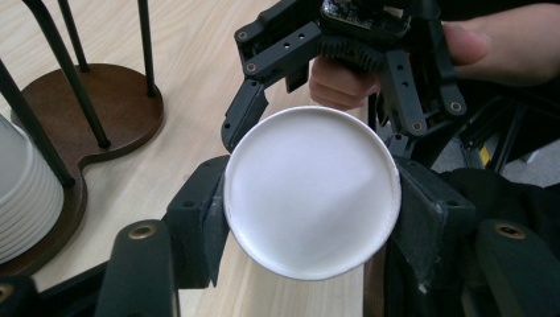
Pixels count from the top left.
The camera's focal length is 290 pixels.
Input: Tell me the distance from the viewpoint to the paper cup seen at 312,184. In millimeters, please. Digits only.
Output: 86
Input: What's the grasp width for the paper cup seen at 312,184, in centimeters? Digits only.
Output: 5.1
